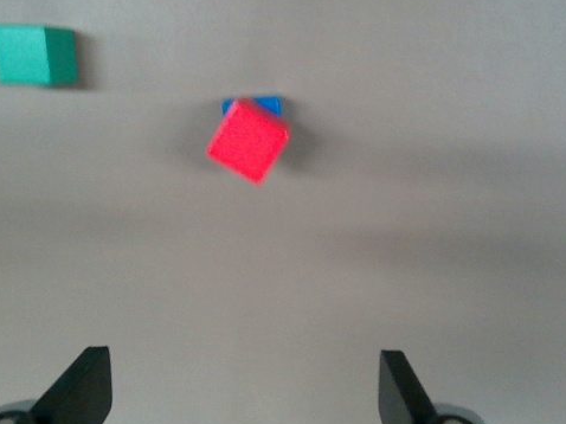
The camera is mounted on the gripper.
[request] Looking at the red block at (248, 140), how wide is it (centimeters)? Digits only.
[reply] 5.0
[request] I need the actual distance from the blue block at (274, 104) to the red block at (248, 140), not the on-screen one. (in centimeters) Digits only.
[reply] 5.9
